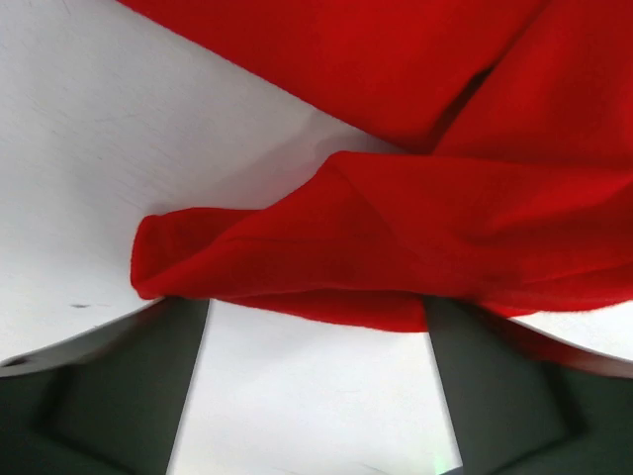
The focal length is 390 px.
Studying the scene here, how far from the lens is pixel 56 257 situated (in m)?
0.15

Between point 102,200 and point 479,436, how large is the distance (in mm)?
134

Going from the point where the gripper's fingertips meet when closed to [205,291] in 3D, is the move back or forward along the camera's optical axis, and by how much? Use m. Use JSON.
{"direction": "back", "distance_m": 0.028}

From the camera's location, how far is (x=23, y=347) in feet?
0.60

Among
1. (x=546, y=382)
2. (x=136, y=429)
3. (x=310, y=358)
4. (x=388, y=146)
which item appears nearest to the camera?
(x=546, y=382)

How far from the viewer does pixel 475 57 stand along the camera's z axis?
0.09 meters

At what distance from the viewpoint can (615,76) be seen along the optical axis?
3.36 inches

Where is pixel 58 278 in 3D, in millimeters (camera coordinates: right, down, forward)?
(-103, 14, 153)

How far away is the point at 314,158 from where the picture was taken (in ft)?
0.40

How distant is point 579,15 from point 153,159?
0.381 ft

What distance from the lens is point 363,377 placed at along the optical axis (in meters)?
0.20

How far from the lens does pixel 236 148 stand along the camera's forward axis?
118mm

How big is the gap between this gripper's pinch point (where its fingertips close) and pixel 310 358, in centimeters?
5.6

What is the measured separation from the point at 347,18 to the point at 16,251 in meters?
0.14

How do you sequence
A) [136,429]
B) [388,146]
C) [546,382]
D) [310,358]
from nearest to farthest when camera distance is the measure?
[546,382]
[136,429]
[388,146]
[310,358]

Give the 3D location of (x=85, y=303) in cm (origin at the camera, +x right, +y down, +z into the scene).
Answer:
(-9.8, 2.5, 16.2)

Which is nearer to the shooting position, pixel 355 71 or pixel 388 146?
pixel 355 71

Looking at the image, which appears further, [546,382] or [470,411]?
[470,411]

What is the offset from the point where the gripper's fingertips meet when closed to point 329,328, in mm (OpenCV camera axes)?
(7, 21, 26)

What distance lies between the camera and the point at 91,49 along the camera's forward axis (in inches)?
3.91

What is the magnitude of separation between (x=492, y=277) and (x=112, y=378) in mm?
96

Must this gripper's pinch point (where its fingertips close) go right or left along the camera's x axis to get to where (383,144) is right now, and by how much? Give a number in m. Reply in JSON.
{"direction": "right", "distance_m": 0.021}

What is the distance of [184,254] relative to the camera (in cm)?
12.9

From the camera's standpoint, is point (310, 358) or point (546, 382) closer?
point (546, 382)

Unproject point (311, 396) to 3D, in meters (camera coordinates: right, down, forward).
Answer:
(-0.004, 0.084, 0.213)
